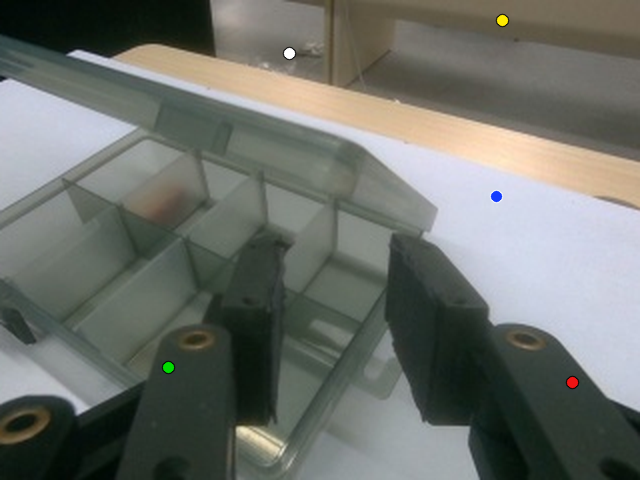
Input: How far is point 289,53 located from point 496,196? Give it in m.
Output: approx 2.050 metres
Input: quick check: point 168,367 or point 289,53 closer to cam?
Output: The nearer one is point 168,367.
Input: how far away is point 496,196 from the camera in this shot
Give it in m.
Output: Maybe 0.294 metres.
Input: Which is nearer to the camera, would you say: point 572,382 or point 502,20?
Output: Point 572,382, I think.
